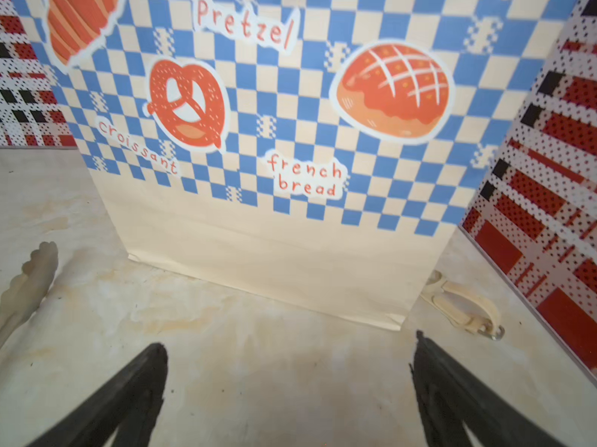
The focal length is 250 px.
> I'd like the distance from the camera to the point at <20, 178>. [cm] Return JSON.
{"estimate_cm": 35.6}
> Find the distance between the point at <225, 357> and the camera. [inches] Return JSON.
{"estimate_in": 7.8}
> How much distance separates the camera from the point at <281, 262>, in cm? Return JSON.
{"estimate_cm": 20.5}
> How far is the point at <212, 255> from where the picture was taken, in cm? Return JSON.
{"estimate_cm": 22.0}
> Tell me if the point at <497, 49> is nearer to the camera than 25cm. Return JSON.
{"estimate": true}
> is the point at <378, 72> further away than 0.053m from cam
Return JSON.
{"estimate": true}
